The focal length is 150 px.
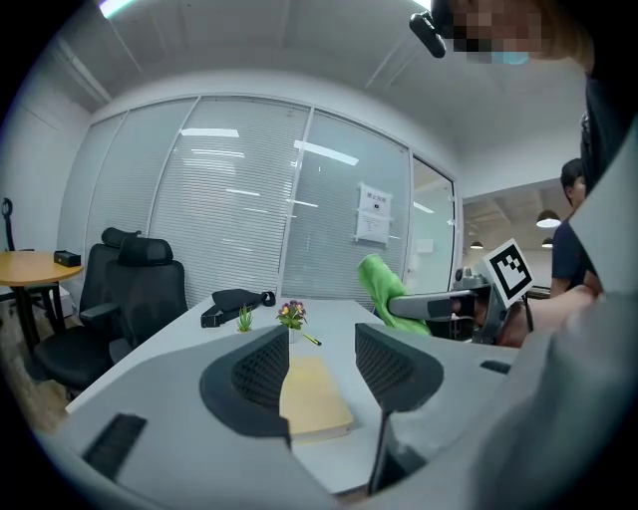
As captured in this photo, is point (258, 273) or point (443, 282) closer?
point (258, 273)

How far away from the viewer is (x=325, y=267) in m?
1.119

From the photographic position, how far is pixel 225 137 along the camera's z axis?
34.71 inches

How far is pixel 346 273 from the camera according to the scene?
116.2cm

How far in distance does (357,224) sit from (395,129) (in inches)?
49.22

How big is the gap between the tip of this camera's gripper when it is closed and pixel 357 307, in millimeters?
966

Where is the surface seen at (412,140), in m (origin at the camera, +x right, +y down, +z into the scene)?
(1.049, -1.296, 1.344)

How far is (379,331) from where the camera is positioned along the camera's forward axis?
0.080 meters

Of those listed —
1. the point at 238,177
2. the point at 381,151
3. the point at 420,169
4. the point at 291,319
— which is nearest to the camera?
the point at 291,319

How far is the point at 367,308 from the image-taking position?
1.216 metres

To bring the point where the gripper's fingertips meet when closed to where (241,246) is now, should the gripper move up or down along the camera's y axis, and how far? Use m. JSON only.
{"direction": "up", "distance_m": 0.094}

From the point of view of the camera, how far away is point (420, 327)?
0.488 ft

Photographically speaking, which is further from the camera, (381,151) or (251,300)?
(381,151)

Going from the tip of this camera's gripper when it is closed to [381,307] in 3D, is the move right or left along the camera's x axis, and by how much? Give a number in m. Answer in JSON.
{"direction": "right", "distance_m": 0.072}

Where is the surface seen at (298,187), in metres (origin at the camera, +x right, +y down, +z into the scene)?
(-0.170, -0.481, 1.054)

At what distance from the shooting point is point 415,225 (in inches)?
55.07

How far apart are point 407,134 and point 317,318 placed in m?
2.058

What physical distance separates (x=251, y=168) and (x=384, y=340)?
1223 millimetres

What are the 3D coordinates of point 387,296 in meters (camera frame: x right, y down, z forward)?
(0.086, 0.057, 0.183)

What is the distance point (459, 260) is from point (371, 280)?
84.99 inches

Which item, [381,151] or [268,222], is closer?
[268,222]

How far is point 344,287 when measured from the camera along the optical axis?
116.0 cm

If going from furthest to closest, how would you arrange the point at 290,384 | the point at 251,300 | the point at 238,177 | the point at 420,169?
the point at 420,169 > the point at 238,177 > the point at 251,300 > the point at 290,384

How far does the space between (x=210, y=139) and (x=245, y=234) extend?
844 millimetres

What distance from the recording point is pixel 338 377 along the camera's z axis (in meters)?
0.349

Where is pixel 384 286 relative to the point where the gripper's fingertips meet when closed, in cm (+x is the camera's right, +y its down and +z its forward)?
(7.4, -0.9, 7.7)

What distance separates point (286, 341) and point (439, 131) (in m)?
2.883
